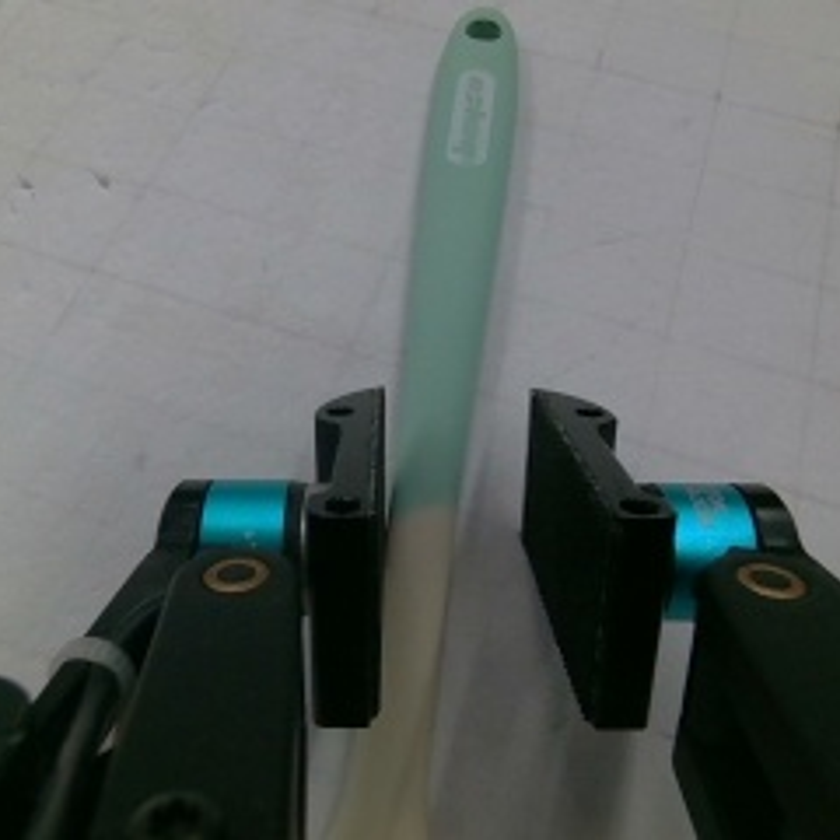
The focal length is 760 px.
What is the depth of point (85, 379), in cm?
11.7
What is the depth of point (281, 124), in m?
0.14
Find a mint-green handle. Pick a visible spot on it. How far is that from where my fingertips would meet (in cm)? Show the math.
Where the fingertips would meet: pixel (454, 463), depth ≈ 11.2 cm
Mint-green handle: pixel (474, 92), depth ≈ 14.3 cm
Forward = object depth - fingertip depth = 14.3 - 11.2 = 3.1 cm
Right of the fingertips ≈ 0.7 cm
Down from the fingertips ≈ -6.8 cm
Straight-line distance = √(forward² + right² + down²) = √(3.1² + 0.7² + (-6.8)²) = 7.5 cm
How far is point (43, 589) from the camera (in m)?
0.10
